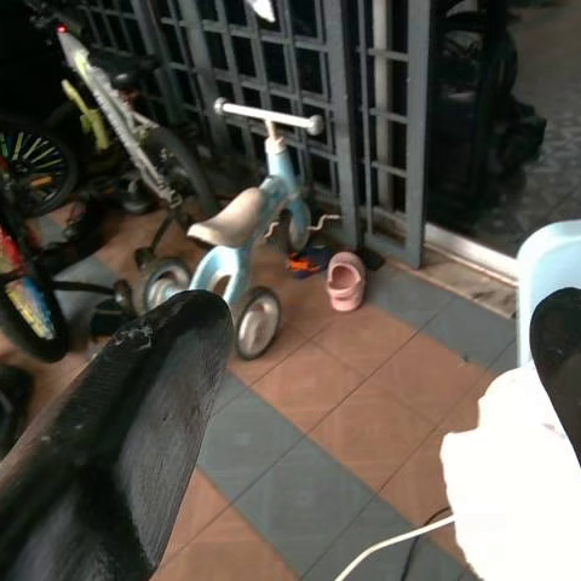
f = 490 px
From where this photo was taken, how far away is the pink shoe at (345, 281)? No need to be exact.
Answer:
1213 mm.
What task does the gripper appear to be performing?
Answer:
The gripper appears to be handling a white, cloth-like item near a light-blue object.
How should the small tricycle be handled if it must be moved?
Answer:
It should be held firmly by its frame or handlebar and kept upright so that it does not roll or tip.
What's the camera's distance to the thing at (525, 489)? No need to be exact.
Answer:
295 mm.
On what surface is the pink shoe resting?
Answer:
On the tiled floor
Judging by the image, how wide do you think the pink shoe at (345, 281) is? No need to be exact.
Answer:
98 mm.
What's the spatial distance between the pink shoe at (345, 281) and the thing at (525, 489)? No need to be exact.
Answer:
937 mm.
